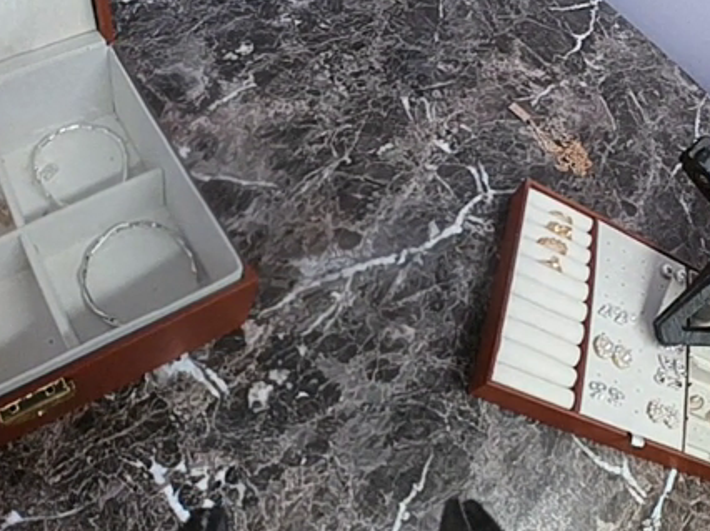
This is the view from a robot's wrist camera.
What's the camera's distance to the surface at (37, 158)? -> About 30.7 centimeters.
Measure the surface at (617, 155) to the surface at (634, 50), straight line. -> About 19.7 centimeters.
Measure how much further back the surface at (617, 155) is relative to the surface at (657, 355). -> About 11.8 centimeters.
